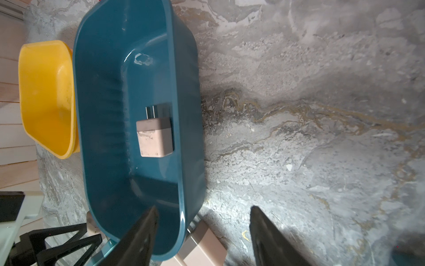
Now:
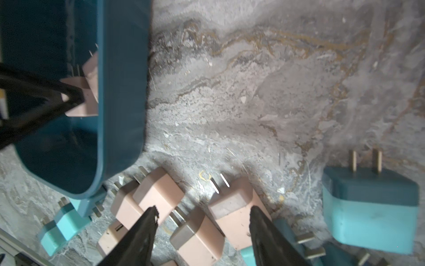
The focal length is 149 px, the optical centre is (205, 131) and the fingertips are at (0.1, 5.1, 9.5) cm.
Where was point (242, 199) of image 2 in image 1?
out of view
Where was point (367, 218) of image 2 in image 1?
out of view
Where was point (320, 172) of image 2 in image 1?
[387, 256]
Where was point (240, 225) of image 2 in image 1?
out of view
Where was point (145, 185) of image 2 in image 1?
[191, 242]
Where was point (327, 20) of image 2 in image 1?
[383, 99]
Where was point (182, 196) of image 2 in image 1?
[225, 254]
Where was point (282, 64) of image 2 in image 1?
[332, 138]
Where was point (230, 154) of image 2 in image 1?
[275, 219]
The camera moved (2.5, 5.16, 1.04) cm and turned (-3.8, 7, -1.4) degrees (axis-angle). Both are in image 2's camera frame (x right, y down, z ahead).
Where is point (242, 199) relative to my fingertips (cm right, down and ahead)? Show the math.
In image 1: out of view, so can't triangulate
Depth by eye ≈ 12.9 cm
Right of the camera ≈ 3.2 cm
Down from the camera ≈ 5.5 cm
Offset = (right, down, depth) − fingertips = (3.2, 5.5, 12.9) − (0.1, 5.1, 9.5) = (3.1, 0.4, 3.4) cm
Between the fingers? no
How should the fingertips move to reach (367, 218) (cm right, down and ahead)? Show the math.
In image 1: out of view, so can't triangulate
Depth by eye ≈ 9.7 cm
Right of the camera ≈ 10.6 cm
Down from the camera ≈ 5.3 cm
Offset = (right, down, depth) − fingertips = (10.6, 5.3, 9.7) − (0.1, 5.1, 9.5) = (10.5, 0.2, 0.2) cm
Between the fingers? no
